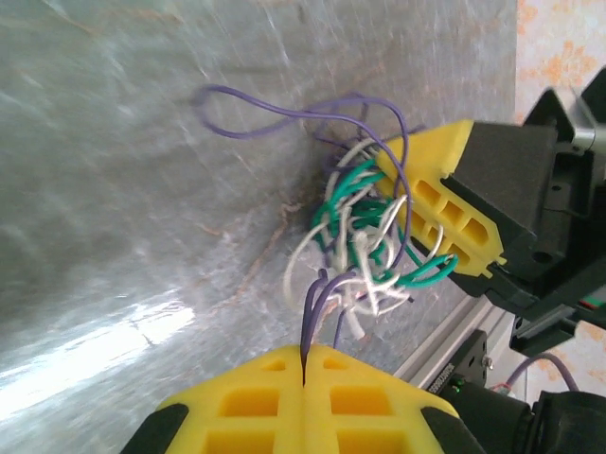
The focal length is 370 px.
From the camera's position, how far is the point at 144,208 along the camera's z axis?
0.416ft

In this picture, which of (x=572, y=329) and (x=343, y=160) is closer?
(x=572, y=329)

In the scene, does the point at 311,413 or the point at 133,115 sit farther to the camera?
the point at 133,115

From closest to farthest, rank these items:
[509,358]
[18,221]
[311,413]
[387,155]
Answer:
[311,413]
[18,221]
[387,155]
[509,358]

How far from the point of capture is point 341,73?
0.195 metres

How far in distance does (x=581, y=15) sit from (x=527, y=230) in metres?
0.476

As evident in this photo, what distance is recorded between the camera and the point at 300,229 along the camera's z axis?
7.26 inches

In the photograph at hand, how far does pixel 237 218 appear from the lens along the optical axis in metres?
0.155

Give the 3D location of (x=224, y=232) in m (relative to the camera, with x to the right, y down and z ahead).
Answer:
(-0.030, 0.002, 0.152)

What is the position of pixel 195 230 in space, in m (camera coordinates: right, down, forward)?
(-0.039, 0.001, 0.142)

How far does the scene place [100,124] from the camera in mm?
114

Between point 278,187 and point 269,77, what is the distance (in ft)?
0.158

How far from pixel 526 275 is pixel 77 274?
0.503ft

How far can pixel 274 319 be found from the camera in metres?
0.177

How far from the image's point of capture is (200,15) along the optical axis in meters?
0.135

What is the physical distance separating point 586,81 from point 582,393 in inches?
14.87

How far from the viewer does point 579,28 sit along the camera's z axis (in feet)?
1.438

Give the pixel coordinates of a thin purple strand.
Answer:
(307,317)
